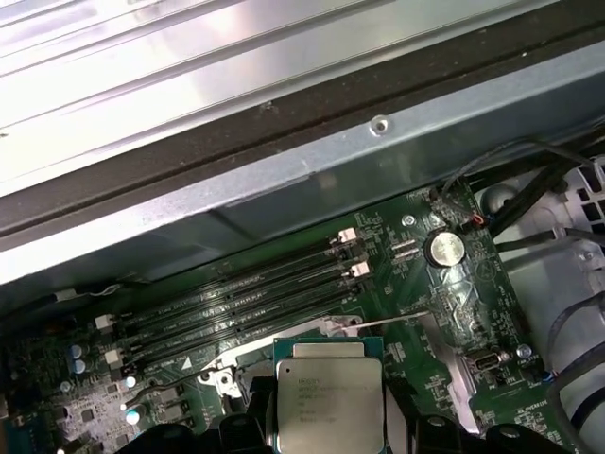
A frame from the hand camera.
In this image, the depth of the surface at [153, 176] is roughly 8.1 cm.
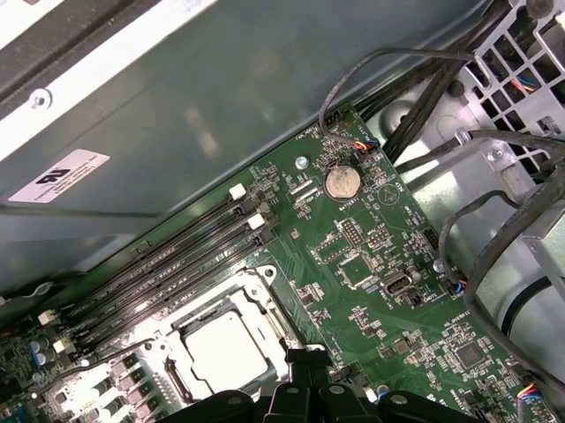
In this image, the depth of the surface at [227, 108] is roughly 13.8 cm.
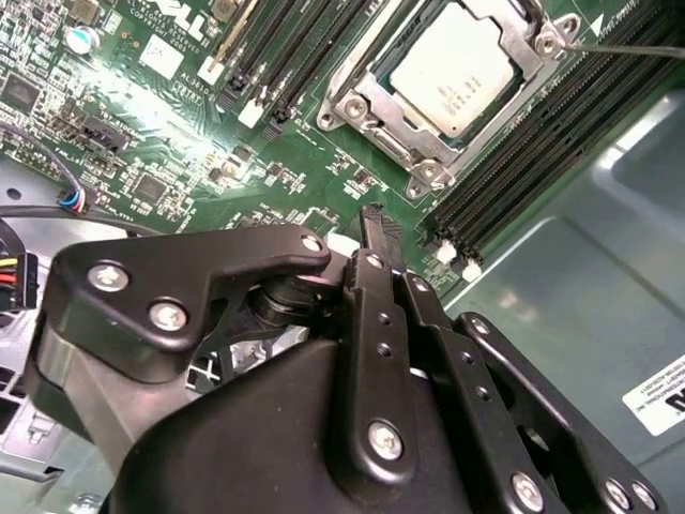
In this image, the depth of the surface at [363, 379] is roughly 7.6 cm.
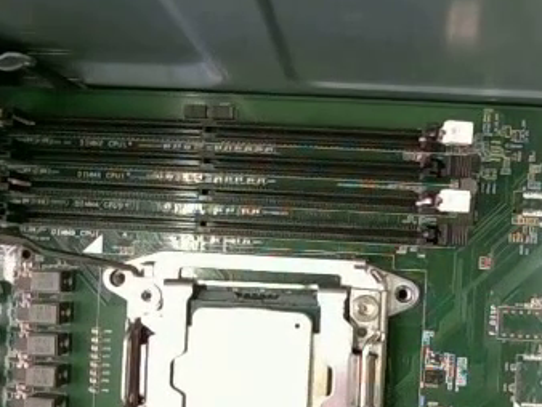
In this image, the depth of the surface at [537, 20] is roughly 14.0 cm.
